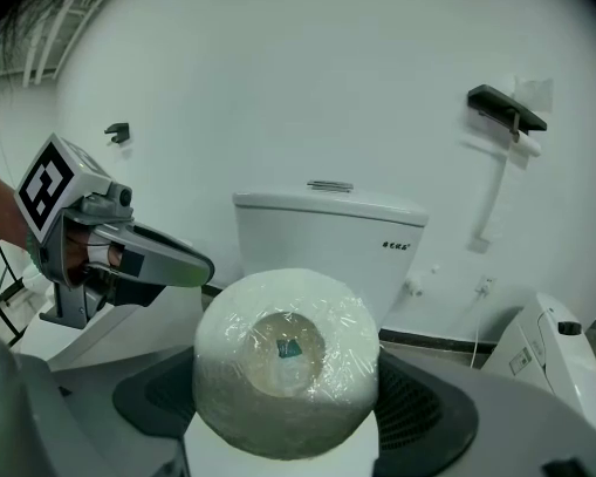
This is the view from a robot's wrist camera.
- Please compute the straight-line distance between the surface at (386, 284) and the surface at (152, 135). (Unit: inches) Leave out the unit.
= 46.4
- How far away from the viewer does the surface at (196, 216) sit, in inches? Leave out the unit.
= 32.5
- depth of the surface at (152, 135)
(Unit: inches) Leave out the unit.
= 27.5
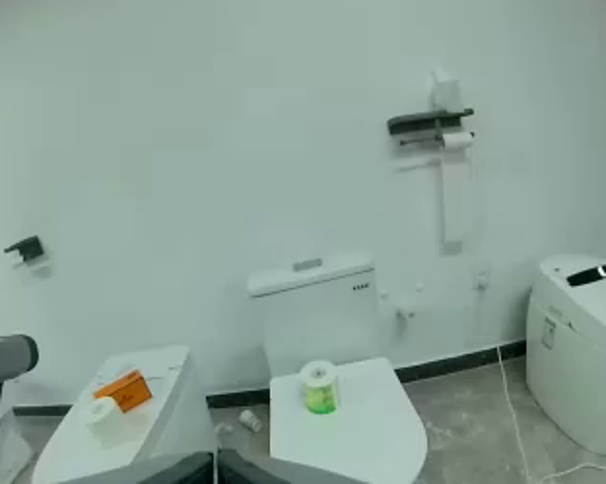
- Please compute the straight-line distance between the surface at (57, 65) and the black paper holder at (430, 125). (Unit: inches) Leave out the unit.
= 57.5
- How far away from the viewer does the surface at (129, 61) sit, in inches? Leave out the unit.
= 37.5
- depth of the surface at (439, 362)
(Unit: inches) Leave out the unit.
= 51.8
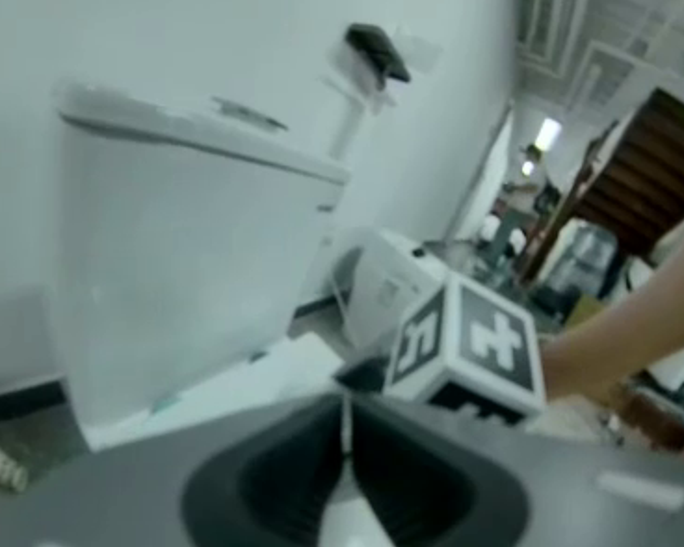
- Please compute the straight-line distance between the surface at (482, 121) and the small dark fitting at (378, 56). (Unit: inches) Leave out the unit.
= 81.0
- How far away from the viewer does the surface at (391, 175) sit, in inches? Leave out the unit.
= 51.3
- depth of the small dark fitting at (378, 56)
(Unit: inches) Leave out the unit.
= 27.6
